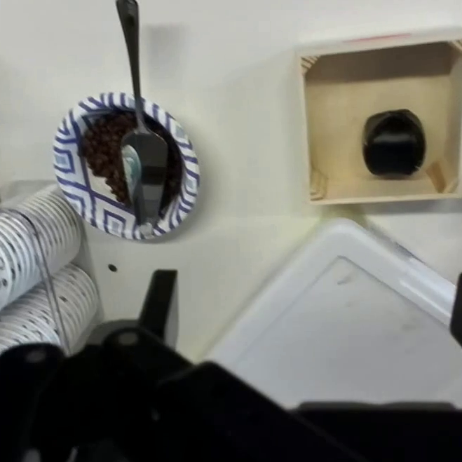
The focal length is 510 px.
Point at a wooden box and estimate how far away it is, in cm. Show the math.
Pixel: (374, 75)
Edge pixels: (383, 35), (397, 200)
Size in the image = √((397 - 383)² + (200 - 35)²) = 166 px
True size ≈ 13.7 cm
Depth = focal length × true size / size in the image = 510 × 13.7 / 166 = 42.1 cm
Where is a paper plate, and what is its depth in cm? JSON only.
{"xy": [93, 201], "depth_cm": 53.5}
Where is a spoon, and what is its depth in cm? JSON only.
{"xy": [144, 145], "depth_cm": 49.2}
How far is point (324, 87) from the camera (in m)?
0.462
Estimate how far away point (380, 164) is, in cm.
44.7
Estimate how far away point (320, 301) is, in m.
0.429
